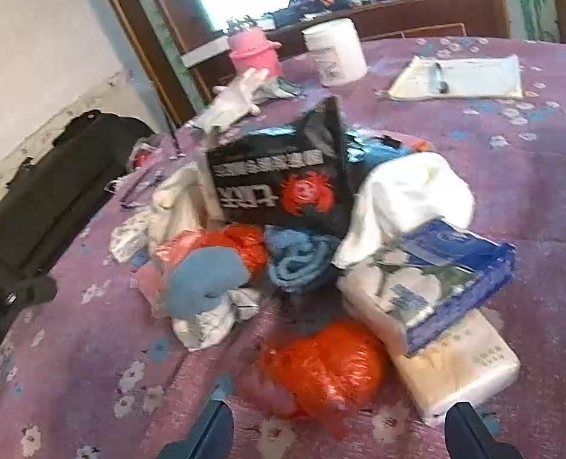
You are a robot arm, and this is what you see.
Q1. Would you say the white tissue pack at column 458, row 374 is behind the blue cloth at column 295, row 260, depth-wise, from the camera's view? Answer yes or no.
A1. no

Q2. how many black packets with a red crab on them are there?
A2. just one

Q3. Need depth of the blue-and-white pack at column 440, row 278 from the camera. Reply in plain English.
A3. Around 146 mm.

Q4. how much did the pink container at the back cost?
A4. can't tell from the photo

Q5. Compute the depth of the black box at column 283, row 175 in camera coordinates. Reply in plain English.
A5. I'd estimate 190 mm.

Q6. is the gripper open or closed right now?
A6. It's open, with the two fingers well apart.

